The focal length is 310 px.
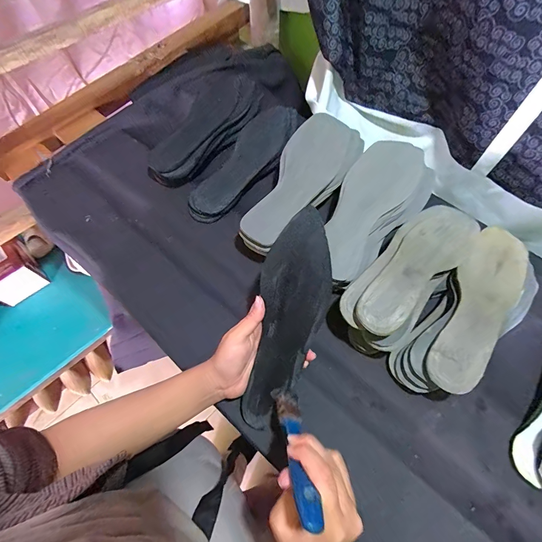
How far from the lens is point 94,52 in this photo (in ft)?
2.831

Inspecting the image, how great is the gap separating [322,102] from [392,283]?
0.435 meters

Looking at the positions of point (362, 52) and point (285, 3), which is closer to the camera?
point (362, 52)

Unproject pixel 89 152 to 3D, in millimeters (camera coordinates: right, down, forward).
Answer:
(-328, -213, 560)

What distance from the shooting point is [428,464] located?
14.15 inches

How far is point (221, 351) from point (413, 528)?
11.05 inches

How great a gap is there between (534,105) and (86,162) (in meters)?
0.746

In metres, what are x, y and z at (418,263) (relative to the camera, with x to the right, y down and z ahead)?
(0.189, -0.009, 0.397)

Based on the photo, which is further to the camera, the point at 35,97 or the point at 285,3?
the point at 35,97

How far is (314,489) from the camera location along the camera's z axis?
0.240m

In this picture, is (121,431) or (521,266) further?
(521,266)

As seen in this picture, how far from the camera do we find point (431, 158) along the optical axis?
68.1cm

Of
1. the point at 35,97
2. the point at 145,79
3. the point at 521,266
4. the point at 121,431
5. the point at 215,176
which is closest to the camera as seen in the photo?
the point at 121,431

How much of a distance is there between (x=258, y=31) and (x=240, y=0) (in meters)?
0.084

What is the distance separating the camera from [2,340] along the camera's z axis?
69.2cm

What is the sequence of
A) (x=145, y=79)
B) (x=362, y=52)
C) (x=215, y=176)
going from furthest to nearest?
(x=145, y=79), (x=362, y=52), (x=215, y=176)

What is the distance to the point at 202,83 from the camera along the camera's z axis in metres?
0.609

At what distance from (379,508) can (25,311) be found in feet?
2.627

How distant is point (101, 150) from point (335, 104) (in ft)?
1.535

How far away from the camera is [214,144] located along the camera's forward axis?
538 millimetres

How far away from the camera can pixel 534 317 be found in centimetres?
44.1

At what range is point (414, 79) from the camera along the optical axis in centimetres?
61.2

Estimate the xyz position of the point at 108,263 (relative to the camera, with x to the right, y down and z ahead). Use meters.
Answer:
(-0.262, -0.013, 0.503)
